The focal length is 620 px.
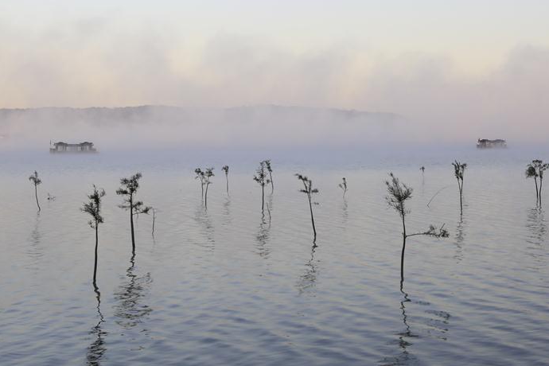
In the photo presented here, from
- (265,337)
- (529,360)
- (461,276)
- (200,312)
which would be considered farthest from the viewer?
(461,276)

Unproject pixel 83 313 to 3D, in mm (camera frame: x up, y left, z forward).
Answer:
(-10557, 15317, 50871)

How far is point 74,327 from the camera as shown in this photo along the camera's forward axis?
154ft

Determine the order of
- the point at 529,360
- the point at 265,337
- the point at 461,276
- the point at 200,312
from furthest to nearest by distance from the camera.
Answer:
the point at 461,276, the point at 200,312, the point at 265,337, the point at 529,360

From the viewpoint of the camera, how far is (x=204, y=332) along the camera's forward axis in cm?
4415

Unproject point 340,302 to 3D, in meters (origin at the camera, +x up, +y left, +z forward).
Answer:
(-9.93, -5.51, 51.24)

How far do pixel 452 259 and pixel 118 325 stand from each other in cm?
3795

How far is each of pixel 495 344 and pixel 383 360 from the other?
7.73 metres

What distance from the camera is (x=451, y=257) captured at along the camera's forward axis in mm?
69537

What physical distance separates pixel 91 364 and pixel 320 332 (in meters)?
15.1

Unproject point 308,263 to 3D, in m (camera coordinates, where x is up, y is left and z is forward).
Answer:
(-8.99, -3.78, 68.98)

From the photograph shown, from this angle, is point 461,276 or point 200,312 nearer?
point 200,312

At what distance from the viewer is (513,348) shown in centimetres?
3784

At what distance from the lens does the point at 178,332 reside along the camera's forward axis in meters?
44.7

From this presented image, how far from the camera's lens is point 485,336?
40483 mm

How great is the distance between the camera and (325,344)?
1585 inches

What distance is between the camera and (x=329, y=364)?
3636 centimetres

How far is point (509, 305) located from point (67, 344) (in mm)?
32953

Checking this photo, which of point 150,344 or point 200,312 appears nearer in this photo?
point 150,344

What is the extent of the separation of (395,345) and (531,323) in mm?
10967

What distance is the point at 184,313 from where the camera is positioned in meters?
49.8

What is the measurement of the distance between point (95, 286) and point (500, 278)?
127 ft
